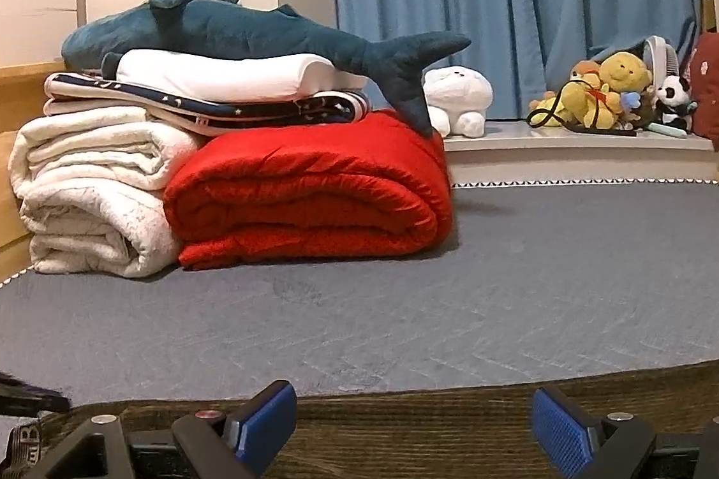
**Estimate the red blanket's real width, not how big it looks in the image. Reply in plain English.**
Width-wise, the red blanket comes in at 25.3 cm.

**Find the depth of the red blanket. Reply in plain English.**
From the look of it, the red blanket is 81.8 cm from the camera.

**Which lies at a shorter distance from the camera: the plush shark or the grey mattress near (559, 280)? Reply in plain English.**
In this photo, of the plush shark and the grey mattress, the one closer to the camera is the grey mattress.

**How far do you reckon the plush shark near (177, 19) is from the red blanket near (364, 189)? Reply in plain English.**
distance from the plush shark near (177, 19) to the red blanket near (364, 189) is roughly 69.9 cm

